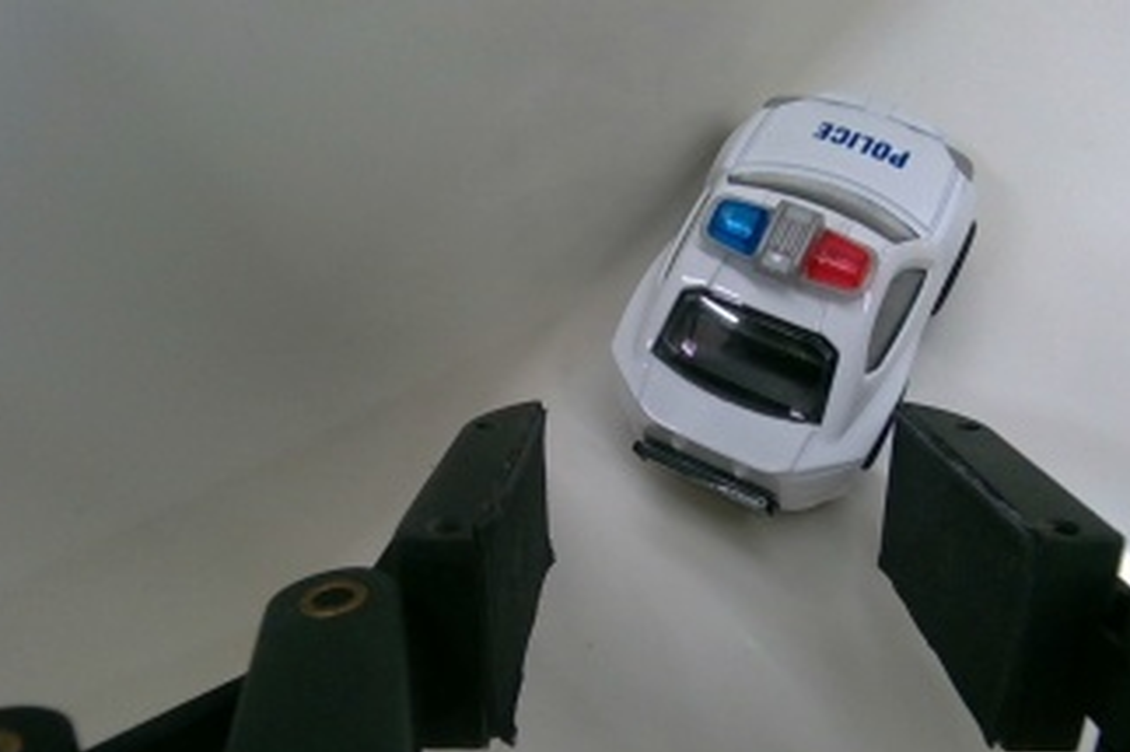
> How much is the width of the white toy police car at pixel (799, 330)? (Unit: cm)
Around 3.6 cm across.
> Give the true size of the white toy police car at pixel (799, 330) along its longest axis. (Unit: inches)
2.4 in.
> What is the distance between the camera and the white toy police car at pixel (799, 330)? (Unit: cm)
Estimated at 9.4 cm.
